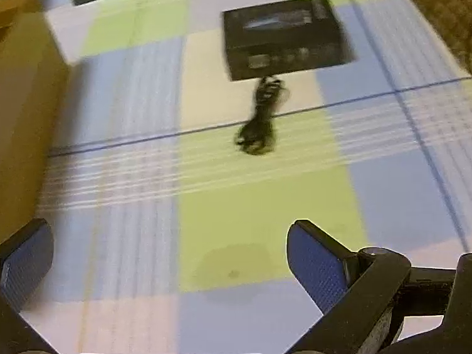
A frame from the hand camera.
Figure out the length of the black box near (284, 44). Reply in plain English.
Lengthwise, the black box near (284, 44) comes in at around 12.5 cm.

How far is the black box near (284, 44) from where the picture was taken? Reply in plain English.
The black box near (284, 44) lies at roughly 46.6 cm from the camera.

